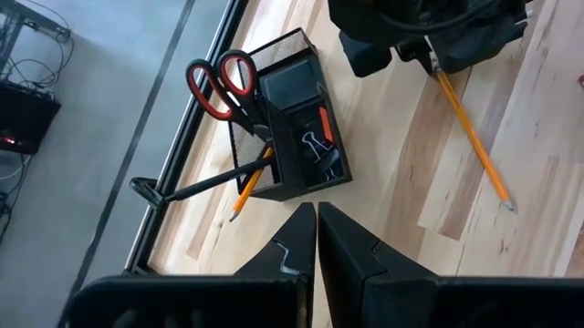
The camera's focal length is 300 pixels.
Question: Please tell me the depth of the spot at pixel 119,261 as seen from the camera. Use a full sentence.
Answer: The estimated depth of the spot at pixel 119,261 from the camera is 168.2 cm.

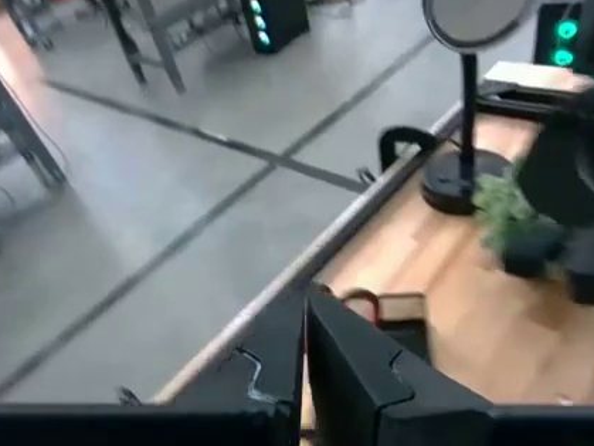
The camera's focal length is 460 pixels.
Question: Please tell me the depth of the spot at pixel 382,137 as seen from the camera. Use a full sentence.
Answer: The estimated depth of the spot at pixel 382,137 from the camera is 79.8 cm.

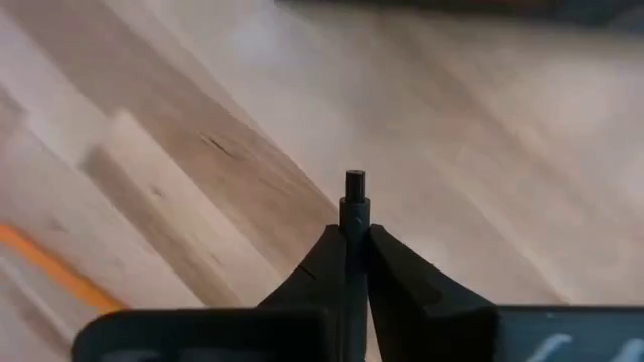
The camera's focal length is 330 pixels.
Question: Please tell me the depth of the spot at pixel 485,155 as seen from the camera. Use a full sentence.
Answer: The estimated depth of the spot at pixel 485,155 from the camera is 13.0 cm.

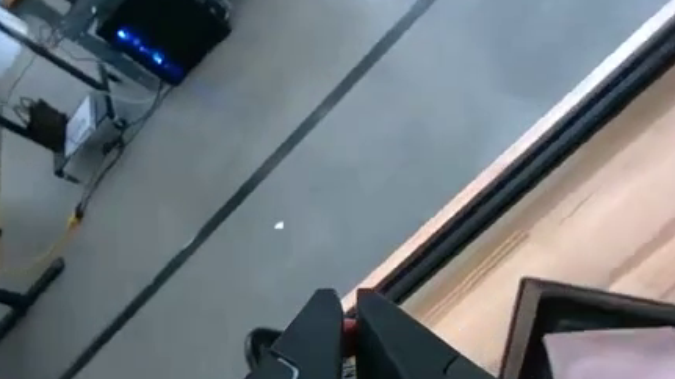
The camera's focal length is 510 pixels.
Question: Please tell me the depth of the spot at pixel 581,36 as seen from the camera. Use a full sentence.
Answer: The estimated depth of the spot at pixel 581,36 from the camera is 142.4 cm.

